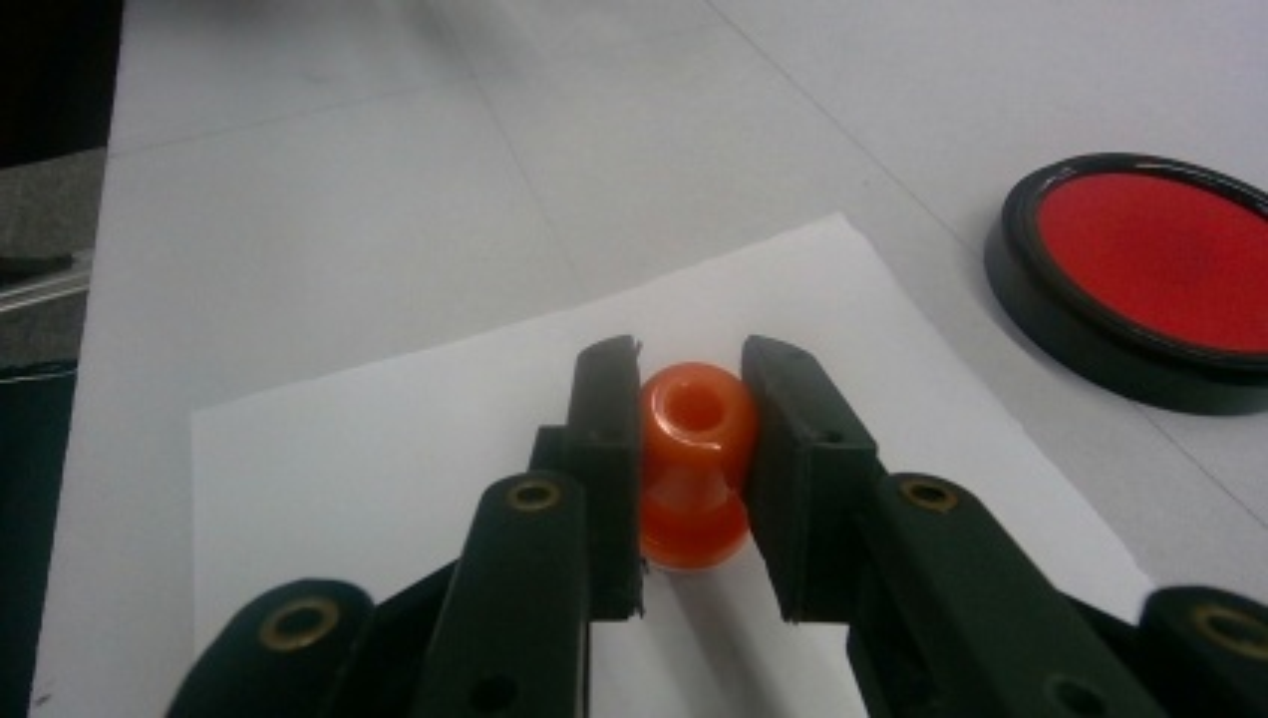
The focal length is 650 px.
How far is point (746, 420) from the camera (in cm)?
9.2
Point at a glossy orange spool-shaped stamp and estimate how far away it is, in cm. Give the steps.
Position in the image: (698, 408)
Edge pixels: (698, 363), (698, 566)
Span in the image = 566 − 363 = 203 px
True span ≈ 3.0 cm
Distance = focal length × true span ÷ span in the image = 650 × 3.0 ÷ 203 = 9.6 cm
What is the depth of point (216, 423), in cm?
13.0
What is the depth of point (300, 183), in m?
0.175
